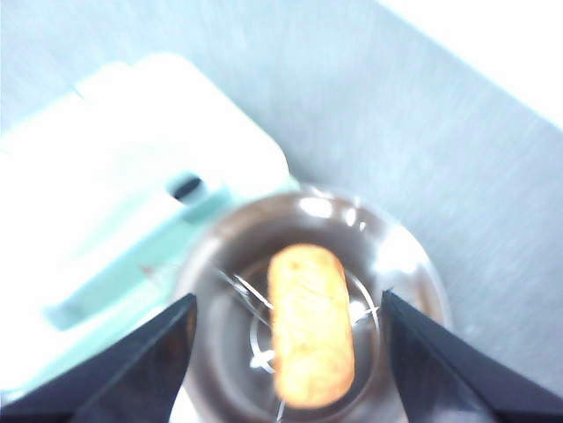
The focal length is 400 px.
**Question:** How far does the camera sit from the oval orange-brown potato at pixel (308, 325)? [centimeters] Leave out the unit.
**Answer:** 22.3

**Question:** For this image, determine the depth of the spot at pixel (112, 62). [centimeters] Leave out the unit.
**Answer:** 46.4

**Question:** Give me the range from the camera to the spot at pixel (497, 253). [centimeters] Leave out the unit.
**Answer:** 38.7

**Question:** what's the gap in depth from the spot at pixel (373, 217) to the spot at pixel (32, 30)
[centimeters] Leave out the unit.
**Answer:** 23.7

**Question:** What's the range from the camera to the spot at pixel (339, 163)? [centimeters] Leave out the unit.
**Answer:** 42.2

**Question:** How far back from the lens is the spot at pixel (419, 342)? [centimeters] Leave out the unit.
**Answer:** 9.1

**Question:** How far is the spot at pixel (347, 210) from where the picture was taken? [centimeters] Leave out the unit.
**Answer:** 24.2

